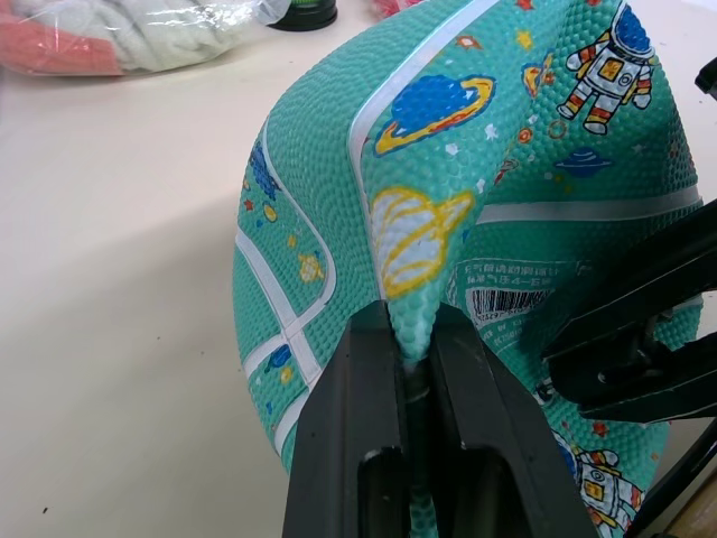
d(point 39,42, point 584,21) (metres): 0.372
point 616,195–point 663,257 distance (metres): 0.027
point 494,296-point 365,64 closer to camera: point 365,64
camera distance point 616,195 minus point 413,327 (metres): 0.060
distance from point 494,296 to point 365,64 (metres): 0.078
sensor-to-point 39,42 distance (metres): 0.318
point 584,21 depth (metres): 0.113
point 663,257 z-depth (metres): 0.112
